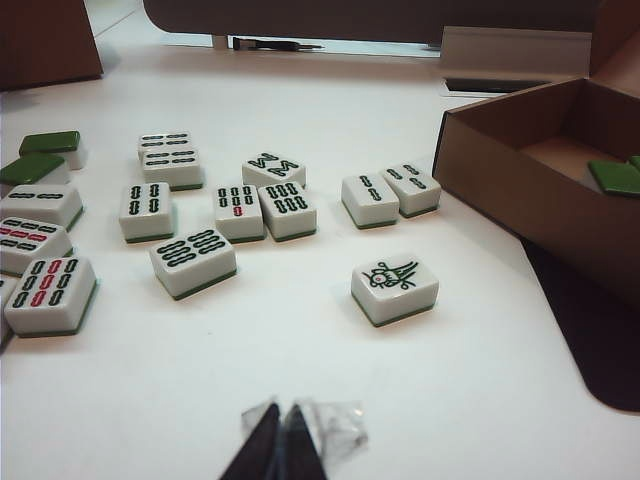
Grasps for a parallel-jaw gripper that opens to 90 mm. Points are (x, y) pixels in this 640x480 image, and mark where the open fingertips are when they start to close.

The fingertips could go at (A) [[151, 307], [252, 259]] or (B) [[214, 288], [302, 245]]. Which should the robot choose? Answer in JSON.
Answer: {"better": "A", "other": "finger_hits_object"}

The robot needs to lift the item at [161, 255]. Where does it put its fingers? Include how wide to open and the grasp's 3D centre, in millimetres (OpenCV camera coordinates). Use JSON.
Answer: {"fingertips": [[141, 257], [250, 284]], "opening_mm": 79, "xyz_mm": [-86, 19, 293]}

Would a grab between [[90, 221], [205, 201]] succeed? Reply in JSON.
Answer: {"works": true}

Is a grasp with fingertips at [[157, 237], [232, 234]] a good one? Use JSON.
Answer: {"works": false, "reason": "finger_hits_object"}

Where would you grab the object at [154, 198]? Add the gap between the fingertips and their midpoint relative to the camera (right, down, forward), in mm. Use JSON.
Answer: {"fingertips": [[109, 223], [190, 213]], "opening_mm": 56, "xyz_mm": [-131, -17, 336]}

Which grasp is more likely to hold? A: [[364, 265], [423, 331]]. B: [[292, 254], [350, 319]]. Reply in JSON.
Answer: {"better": "A", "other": "slips"}

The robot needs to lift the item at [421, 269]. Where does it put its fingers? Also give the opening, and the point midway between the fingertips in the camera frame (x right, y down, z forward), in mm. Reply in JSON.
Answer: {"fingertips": [[358, 264], [431, 330]], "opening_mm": 68, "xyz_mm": [40, 33, 281]}

